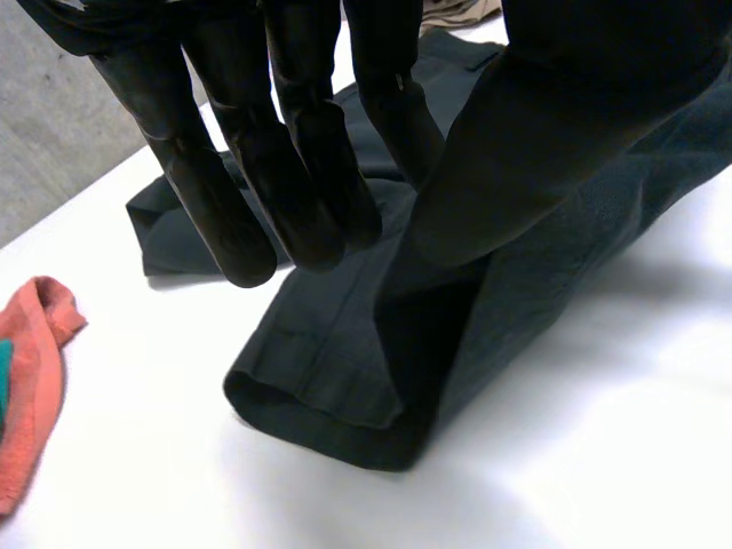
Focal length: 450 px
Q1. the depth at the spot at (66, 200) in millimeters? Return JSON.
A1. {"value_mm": 707}

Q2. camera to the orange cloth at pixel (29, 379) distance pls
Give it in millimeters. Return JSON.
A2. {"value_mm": 333}

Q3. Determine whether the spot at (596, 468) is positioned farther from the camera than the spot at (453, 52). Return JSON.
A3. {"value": false}

